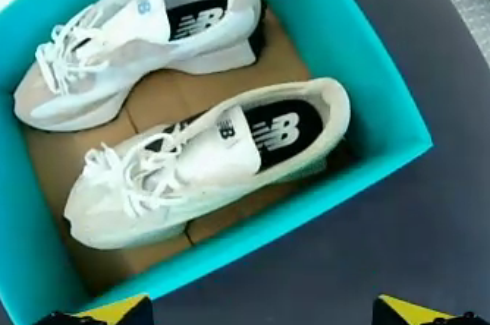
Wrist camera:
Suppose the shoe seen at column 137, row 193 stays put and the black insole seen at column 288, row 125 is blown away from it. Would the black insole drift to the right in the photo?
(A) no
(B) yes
B
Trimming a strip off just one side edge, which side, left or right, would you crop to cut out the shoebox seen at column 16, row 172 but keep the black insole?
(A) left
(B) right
A
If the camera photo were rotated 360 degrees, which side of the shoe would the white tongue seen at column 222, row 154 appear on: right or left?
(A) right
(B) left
A
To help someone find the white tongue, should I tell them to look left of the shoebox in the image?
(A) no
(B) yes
A
